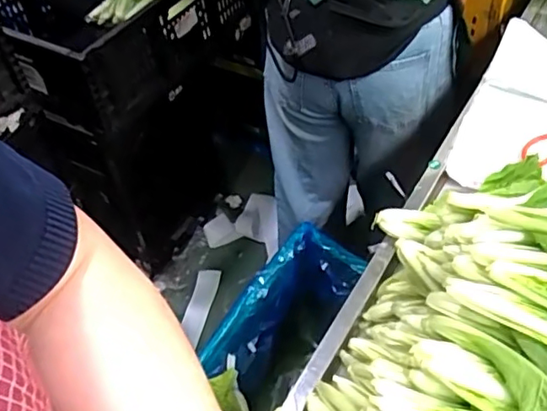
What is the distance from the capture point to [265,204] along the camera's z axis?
1789 mm

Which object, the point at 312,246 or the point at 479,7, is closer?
the point at 312,246

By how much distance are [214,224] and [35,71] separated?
74.7cm

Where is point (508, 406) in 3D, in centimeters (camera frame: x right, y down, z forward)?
(18.1, 15.4, 43.7)

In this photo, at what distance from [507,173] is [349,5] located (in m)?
0.38

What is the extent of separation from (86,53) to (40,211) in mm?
770

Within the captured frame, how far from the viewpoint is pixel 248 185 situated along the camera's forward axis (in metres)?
1.80

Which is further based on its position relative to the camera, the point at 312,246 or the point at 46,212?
the point at 312,246

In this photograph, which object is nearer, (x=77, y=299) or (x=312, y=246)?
(x=77, y=299)

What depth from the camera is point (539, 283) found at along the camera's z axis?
17.20 inches

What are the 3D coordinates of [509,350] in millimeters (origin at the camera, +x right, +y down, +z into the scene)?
(184, 113, 443)

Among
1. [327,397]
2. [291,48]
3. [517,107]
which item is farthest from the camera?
[291,48]

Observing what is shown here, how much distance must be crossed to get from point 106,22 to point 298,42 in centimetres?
72.5

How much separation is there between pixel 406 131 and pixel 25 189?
2.796 feet

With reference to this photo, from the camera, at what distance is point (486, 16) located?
1117mm

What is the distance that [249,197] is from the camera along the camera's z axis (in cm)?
181.0

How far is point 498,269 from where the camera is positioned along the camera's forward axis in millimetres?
454

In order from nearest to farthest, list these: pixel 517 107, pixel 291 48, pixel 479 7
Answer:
pixel 517 107 → pixel 291 48 → pixel 479 7

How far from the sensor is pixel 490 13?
1106 millimetres

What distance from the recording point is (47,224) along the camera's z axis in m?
0.31

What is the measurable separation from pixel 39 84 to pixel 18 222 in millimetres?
935

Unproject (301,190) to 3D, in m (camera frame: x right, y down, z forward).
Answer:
(0.065, -0.034, 1.305)

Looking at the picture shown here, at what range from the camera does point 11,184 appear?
0.970 feet
